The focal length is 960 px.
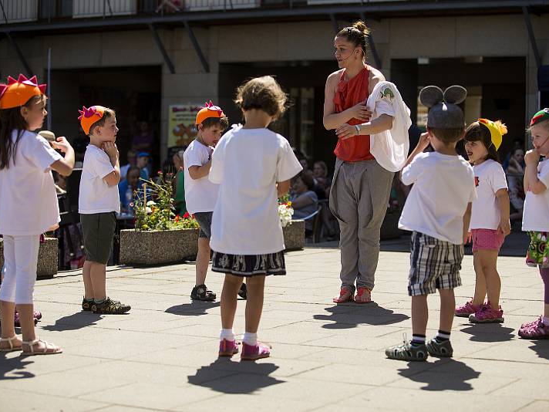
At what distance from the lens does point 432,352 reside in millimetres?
5570

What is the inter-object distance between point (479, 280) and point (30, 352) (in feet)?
10.5

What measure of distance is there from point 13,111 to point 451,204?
106 inches

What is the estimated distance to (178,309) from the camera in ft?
24.3

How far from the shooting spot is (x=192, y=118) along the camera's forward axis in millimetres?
21480

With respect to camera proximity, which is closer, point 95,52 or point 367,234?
point 367,234

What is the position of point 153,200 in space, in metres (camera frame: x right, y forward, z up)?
(-1.53, 12.16, 0.06)

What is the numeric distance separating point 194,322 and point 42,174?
1.66 metres

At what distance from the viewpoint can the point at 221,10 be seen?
20.5 meters

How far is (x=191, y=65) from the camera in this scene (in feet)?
71.0

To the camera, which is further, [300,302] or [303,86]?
[303,86]

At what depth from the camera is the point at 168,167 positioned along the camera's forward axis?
15.5m

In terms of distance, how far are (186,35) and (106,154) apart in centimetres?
1483

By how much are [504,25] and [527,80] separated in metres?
1.15

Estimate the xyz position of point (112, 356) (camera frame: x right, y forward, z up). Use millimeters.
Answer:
(-945, 5599, -882)

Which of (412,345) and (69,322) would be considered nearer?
(412,345)

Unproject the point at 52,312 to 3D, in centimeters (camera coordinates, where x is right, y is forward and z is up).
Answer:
(-169, 729, -81)

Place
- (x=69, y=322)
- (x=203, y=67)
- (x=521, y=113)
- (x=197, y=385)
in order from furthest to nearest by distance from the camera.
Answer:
(x=521, y=113) → (x=203, y=67) → (x=69, y=322) → (x=197, y=385)

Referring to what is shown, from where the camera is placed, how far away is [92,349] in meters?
5.83

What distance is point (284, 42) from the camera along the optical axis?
2056 cm

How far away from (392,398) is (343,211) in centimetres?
345

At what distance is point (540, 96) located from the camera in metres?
16.5

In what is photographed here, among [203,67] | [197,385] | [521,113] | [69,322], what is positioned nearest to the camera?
[197,385]
